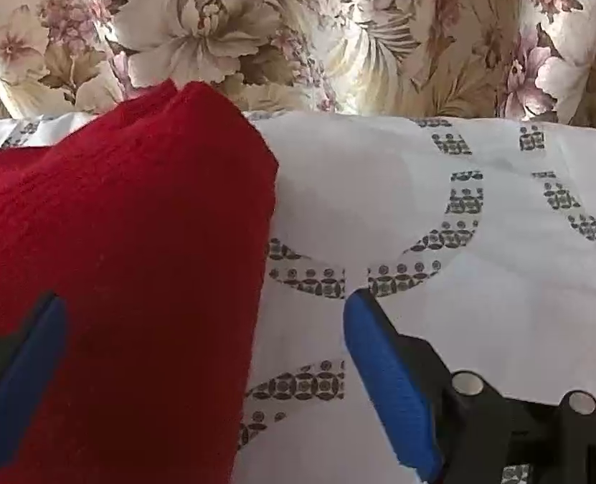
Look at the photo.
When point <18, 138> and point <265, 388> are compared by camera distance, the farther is point <18, 138>.
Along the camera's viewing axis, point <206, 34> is 39.6 cm out.
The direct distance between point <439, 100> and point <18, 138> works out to 47.8 cm.
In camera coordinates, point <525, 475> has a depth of 16.3 cm.
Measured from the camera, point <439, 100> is 52.3 cm away.
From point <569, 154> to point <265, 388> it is 24.8 cm.
